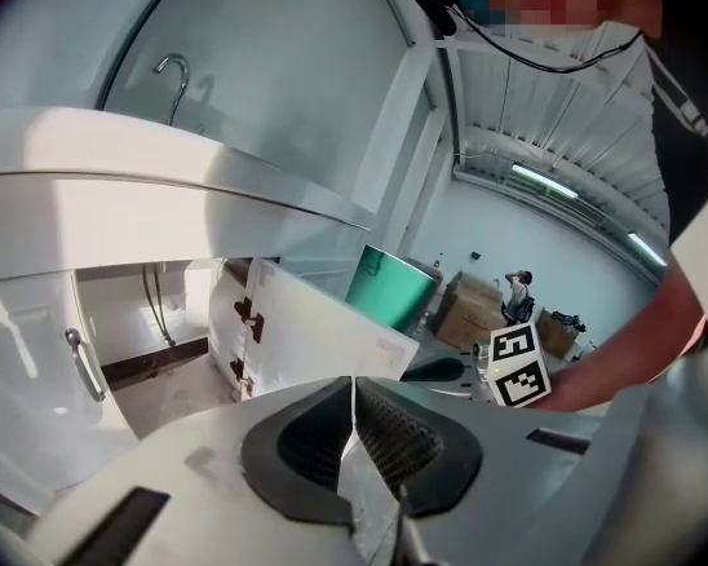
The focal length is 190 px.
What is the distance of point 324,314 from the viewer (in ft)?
0.877

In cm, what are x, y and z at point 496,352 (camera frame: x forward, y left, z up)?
(19.7, -17.0, -8.2)

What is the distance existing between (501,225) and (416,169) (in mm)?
2443

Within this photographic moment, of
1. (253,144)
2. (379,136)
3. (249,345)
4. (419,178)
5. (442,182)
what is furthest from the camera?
(442,182)

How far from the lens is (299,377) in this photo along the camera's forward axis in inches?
12.12

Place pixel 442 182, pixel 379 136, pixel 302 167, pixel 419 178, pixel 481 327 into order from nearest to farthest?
pixel 302 167, pixel 379 136, pixel 481 327, pixel 419 178, pixel 442 182

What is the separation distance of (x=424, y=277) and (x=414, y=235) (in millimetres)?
2363

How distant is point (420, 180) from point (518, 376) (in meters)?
2.458

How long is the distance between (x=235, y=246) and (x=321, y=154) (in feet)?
3.380

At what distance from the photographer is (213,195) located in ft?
0.615

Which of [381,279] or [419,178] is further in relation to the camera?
[419,178]

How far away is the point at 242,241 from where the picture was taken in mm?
252

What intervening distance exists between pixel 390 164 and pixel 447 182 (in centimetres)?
275.7

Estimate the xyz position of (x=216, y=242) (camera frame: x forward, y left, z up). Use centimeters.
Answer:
(21.8, 17.9, 5.3)

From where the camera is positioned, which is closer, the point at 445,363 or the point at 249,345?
the point at 445,363

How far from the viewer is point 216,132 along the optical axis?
51.5 cm

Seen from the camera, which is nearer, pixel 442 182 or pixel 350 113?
pixel 350 113

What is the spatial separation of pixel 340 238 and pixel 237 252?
0.263 m

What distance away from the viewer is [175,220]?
0.162m

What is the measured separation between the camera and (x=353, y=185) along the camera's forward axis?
141.7 centimetres

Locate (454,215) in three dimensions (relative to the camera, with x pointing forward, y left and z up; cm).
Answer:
(358.0, -201.9, 136.1)

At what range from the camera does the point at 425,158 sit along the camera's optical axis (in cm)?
205.1

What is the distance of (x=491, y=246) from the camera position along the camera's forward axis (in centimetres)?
339.2
